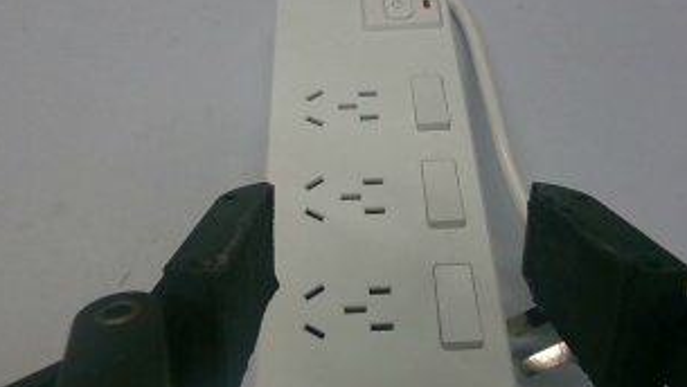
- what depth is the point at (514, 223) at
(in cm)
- It's 20.9 centimeters away.
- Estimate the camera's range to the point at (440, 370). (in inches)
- Estimated at 6.2 inches.
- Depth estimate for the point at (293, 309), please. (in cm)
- It's roughly 17.2 centimeters from the lens.
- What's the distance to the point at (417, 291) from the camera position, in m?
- Somewhere near 0.172 meters.
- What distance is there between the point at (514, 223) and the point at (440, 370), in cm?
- It comes to 7.9 centimeters.
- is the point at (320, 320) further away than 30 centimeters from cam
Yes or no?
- No.
